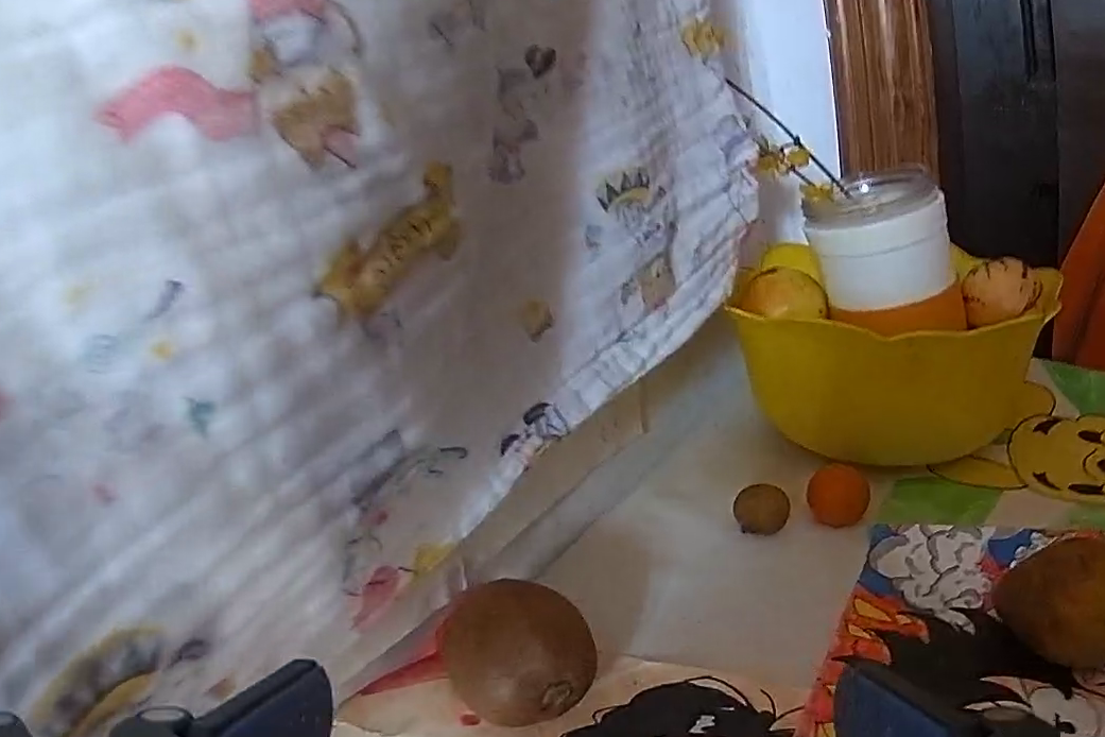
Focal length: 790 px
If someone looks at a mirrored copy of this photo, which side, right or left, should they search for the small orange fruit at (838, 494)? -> Left.
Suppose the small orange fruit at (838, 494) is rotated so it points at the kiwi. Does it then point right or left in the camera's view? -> Left.
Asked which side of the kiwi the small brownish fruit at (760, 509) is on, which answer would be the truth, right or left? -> Right.
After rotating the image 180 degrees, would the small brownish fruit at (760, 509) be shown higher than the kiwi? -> No.
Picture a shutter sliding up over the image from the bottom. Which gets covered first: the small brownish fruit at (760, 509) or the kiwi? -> The kiwi.
